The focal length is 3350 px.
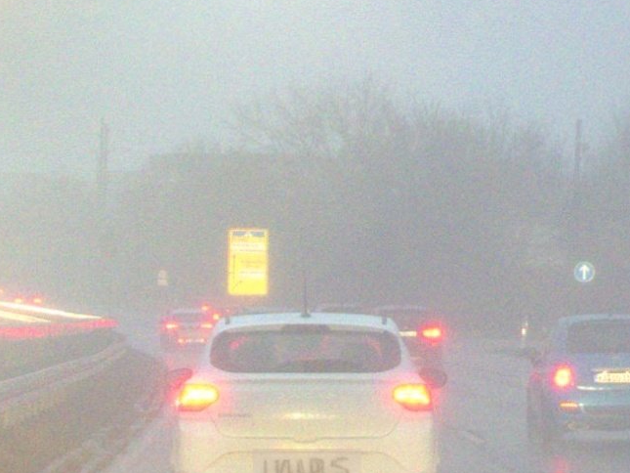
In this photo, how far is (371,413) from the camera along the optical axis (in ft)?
66.4

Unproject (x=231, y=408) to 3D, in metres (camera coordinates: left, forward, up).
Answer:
(0.51, 20.24, -1.03)

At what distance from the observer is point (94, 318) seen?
20.2 meters

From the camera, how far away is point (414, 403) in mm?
20243

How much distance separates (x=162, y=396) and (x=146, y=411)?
8.8 inches

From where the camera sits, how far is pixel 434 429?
20.3 m

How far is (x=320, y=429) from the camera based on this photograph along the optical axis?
20.2 meters

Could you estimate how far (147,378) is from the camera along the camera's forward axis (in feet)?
66.6

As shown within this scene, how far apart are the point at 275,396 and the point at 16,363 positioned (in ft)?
53.3

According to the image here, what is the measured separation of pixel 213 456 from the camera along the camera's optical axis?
20270 millimetres

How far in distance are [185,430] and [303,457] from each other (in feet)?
2.41

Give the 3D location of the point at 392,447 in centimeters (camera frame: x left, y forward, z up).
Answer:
(-47, 2026, -127)

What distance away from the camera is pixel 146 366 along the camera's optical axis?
2024 centimetres

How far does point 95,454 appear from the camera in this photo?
2031 centimetres

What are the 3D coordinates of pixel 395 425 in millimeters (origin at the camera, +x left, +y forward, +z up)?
(-486, 20263, -1136)
